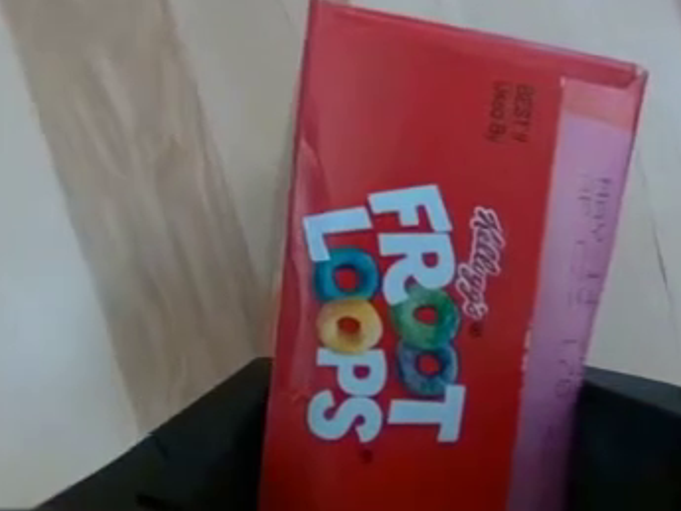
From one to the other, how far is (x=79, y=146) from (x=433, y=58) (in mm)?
141

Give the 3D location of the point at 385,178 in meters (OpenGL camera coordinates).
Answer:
(0.005, 0.009, -0.077)

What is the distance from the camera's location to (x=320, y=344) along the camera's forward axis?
7.6 cm

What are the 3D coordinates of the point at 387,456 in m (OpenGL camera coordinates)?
(0.006, -0.024, -0.076)

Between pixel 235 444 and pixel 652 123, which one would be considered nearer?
pixel 235 444

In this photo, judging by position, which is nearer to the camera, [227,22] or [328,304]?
[328,304]

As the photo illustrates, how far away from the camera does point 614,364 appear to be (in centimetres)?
22.3

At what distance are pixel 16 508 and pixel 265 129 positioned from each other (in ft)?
0.457

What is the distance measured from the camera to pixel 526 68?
0.261ft

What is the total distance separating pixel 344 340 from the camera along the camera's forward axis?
7.6 centimetres

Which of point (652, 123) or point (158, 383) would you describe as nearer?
point (158, 383)

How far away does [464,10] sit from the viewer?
0.693ft

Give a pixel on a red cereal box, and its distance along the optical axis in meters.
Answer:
(433, 367), 0.077 meters

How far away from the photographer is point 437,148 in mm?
78

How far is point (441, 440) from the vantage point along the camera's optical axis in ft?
0.253

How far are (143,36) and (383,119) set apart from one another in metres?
0.139

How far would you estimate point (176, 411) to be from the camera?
194 millimetres

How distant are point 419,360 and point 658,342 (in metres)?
0.183
